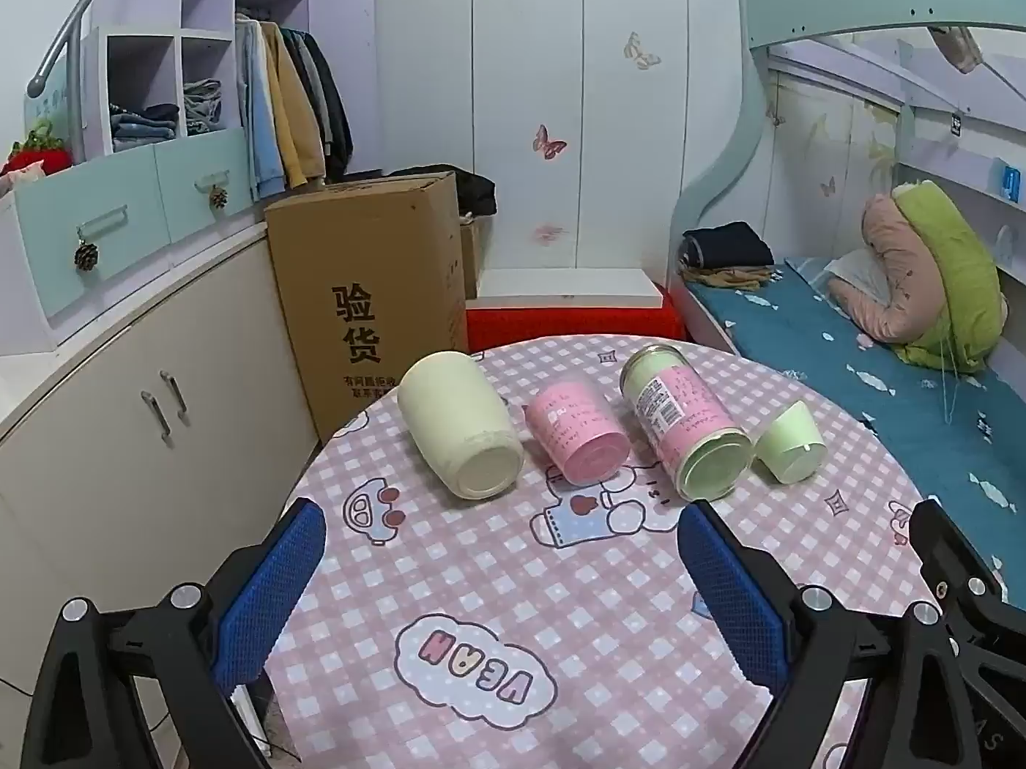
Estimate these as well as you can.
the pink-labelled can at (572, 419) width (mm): 59
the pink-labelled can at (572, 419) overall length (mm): 88
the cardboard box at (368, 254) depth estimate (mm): 1008
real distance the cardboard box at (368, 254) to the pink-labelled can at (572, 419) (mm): 835
